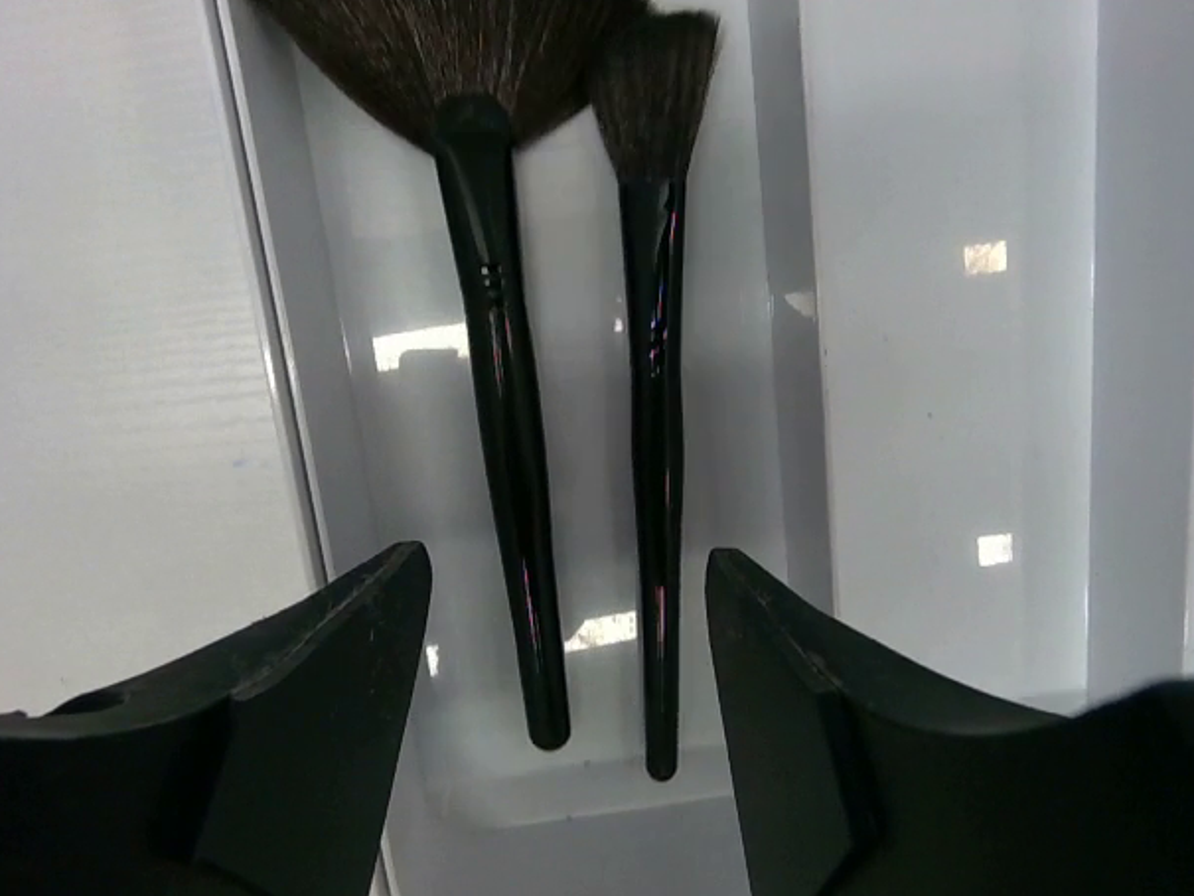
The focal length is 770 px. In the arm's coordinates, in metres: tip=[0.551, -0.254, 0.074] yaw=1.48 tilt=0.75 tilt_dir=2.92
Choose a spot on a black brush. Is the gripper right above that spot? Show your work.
Black brush: at (470, 70)
Where the gripper would land: (557, 529)
Offset right in the image: about -0.018 m
Offset up in the image: about 0.095 m
Image right, in the arm's axes = (cos(yaw), sin(yaw)) = (cos(1.48), sin(1.48)) = (0.091, 0.996)
Image up, in the arm's axes = (-sin(yaw), cos(yaw)) = (-0.996, 0.091)
Move = offset right * image right + offset up * image up = -0.018 * (0.091, 0.996) + 0.095 * (-0.996, 0.091) = (-0.096, -0.009) m
Target = tip + move = (0.551, -0.254) + (-0.096, -0.009) = (0.455, -0.263) m
Distance to move = sqrt((-0.096)^2 + (-0.009)^2) = 0.096 m
Lined up (within 0.02 m)? 0.096 >= 0.02, so no
